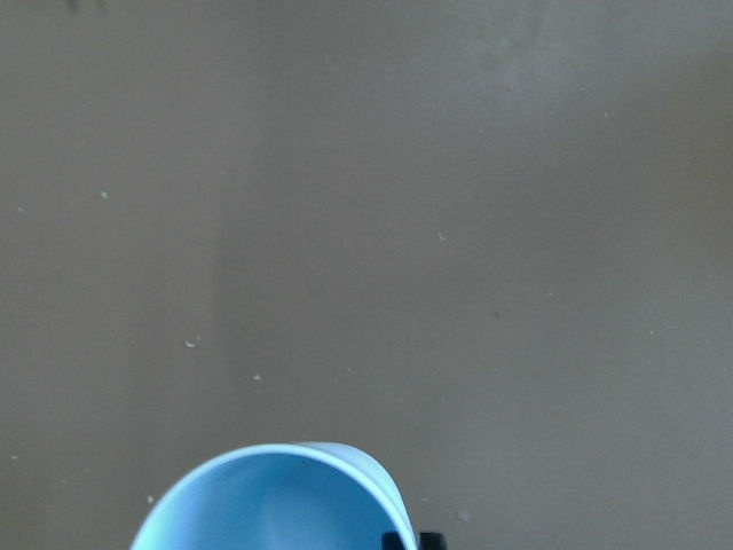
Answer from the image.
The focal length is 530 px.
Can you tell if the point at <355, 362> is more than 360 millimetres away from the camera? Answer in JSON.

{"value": false}

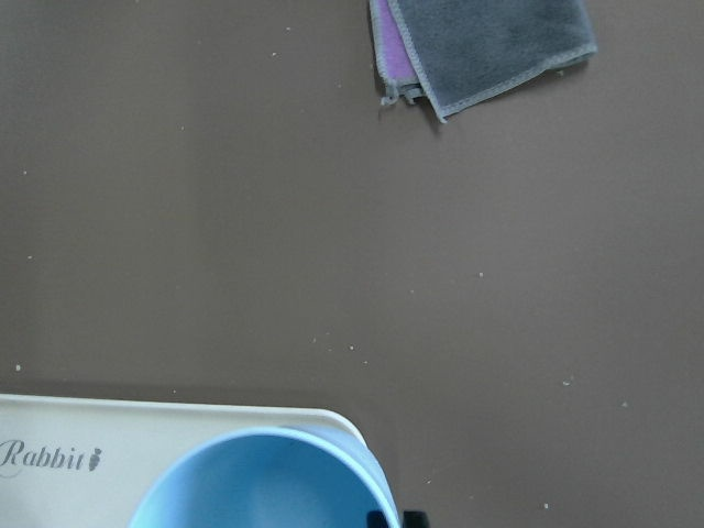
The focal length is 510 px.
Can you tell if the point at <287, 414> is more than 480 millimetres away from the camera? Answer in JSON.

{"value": false}

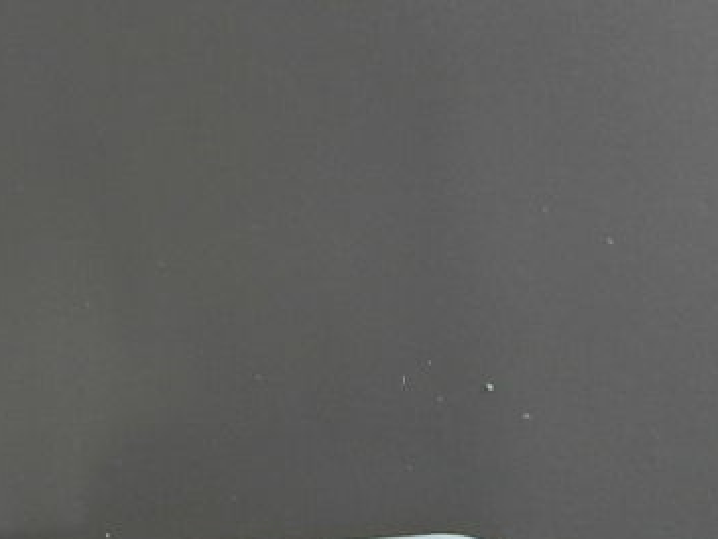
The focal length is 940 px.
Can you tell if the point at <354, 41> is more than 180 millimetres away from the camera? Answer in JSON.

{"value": true}

